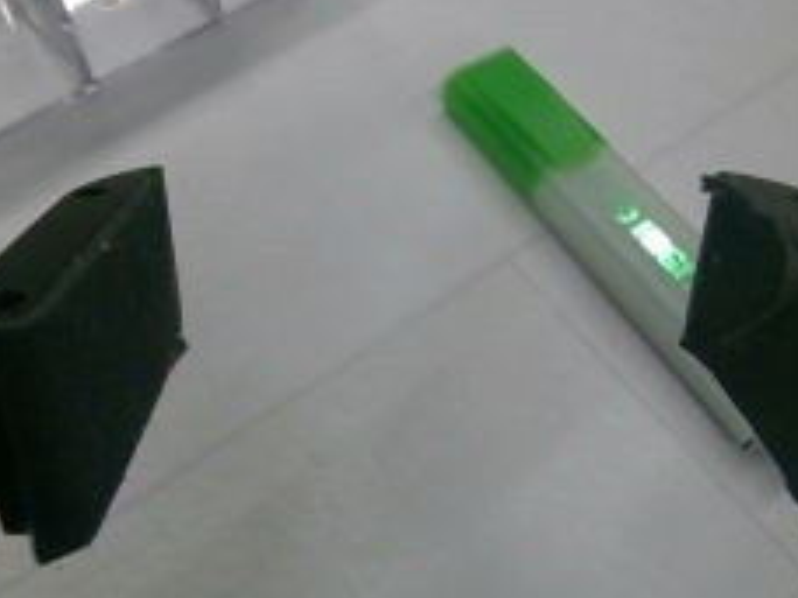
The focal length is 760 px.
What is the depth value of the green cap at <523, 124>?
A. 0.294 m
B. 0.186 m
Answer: B
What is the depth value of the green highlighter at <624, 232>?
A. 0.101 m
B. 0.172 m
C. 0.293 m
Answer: B
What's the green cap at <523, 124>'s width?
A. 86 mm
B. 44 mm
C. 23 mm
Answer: C
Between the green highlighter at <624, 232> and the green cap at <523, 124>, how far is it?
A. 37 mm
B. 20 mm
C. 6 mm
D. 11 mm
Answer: A
